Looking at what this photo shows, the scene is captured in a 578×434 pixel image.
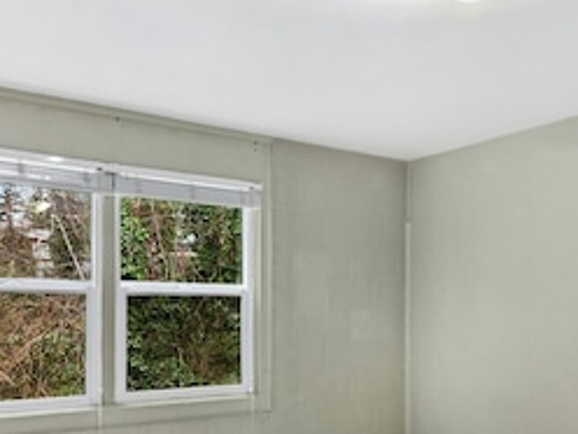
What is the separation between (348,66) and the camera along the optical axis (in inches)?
132

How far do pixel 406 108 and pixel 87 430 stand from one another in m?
2.42

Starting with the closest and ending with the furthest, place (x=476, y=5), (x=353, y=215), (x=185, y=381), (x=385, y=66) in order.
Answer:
(x=476, y=5) < (x=385, y=66) < (x=185, y=381) < (x=353, y=215)

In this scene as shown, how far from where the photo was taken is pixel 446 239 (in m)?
4.84

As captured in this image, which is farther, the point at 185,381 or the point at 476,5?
the point at 185,381

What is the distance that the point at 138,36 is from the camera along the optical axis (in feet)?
9.91

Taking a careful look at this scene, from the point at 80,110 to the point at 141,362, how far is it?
4.56 ft

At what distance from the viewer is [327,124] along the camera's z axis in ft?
14.2

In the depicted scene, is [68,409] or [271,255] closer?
[68,409]

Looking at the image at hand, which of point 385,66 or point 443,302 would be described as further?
point 443,302

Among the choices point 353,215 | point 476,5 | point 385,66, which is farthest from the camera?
point 353,215

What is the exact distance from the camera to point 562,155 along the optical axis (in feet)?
13.6

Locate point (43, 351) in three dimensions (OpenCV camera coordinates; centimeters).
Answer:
(-127, 70, 368)

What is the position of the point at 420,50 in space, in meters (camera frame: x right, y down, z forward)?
(0.57, -0.70, 3.17)

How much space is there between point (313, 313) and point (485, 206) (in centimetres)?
130

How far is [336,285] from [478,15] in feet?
7.62

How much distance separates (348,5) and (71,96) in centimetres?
172

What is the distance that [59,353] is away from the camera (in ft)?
12.2

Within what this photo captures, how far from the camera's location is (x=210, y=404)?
4113 millimetres

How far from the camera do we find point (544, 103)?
153 inches

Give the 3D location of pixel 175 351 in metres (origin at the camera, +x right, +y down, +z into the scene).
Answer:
(-0.66, 0.79, 4.14)

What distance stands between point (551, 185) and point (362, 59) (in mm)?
1601

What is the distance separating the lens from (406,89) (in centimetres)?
368
